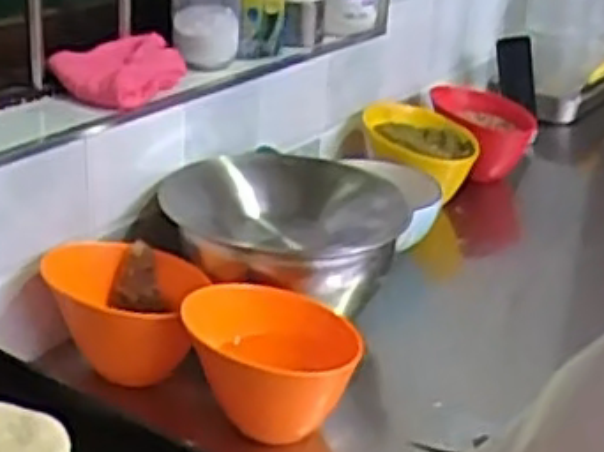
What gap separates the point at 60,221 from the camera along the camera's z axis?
105.9 cm

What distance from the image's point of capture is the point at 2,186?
0.949 m

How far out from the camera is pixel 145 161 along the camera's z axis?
1196mm

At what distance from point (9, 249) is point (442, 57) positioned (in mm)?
981

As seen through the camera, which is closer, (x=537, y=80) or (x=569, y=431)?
(x=569, y=431)

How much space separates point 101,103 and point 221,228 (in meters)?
0.184

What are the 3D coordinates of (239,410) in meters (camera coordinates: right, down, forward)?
(-0.057, 0.166, 0.917)

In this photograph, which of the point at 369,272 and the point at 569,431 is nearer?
the point at 569,431

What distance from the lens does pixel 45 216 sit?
3.393 feet

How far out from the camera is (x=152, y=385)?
3.373 ft

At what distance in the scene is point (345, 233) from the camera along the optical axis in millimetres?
1090

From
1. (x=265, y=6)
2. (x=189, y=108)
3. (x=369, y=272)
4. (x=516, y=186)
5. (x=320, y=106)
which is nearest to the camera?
(x=369, y=272)

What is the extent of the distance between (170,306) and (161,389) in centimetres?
8.8

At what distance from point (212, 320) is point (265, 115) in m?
0.487

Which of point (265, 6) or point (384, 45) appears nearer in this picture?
point (265, 6)

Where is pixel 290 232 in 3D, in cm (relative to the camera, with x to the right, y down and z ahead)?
(-1.3, 0.7, 114.3)

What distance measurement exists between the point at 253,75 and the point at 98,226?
287mm

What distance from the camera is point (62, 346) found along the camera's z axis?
1043mm

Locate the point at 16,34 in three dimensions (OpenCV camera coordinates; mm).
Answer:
(-316, -213, 1124)

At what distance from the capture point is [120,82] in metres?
1.090

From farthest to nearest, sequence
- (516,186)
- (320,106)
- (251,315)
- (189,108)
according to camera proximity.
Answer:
(516,186), (320,106), (189,108), (251,315)

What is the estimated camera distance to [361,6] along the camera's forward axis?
1.468m

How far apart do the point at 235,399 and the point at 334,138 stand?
640mm
